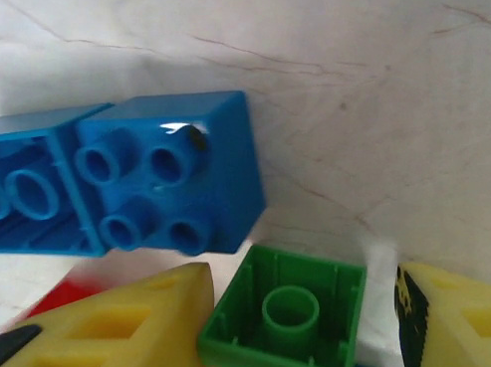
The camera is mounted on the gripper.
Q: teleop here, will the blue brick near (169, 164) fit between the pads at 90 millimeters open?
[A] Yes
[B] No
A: A
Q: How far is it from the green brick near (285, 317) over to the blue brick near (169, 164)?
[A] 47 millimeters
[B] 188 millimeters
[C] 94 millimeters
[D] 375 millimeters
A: A
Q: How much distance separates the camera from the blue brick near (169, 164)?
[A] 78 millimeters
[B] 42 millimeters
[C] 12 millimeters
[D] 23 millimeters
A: A
